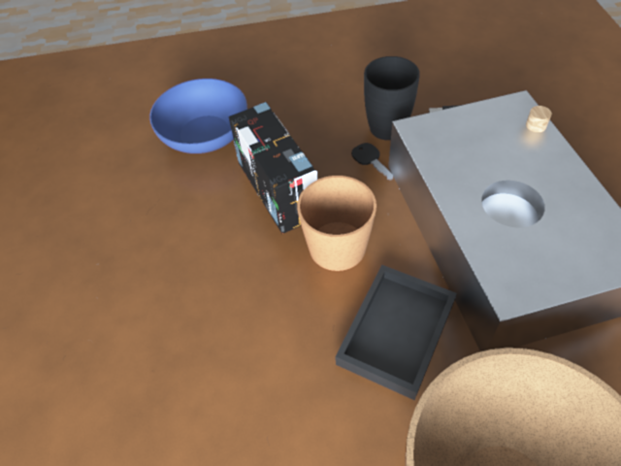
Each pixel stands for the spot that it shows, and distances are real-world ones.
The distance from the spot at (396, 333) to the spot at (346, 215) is 12 centimetres.
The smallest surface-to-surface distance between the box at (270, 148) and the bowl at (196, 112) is 1 centimetre.
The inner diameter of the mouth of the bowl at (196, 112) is 10 centimetres.
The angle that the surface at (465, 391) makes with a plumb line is 24 deg.
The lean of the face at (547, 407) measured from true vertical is 33 deg.
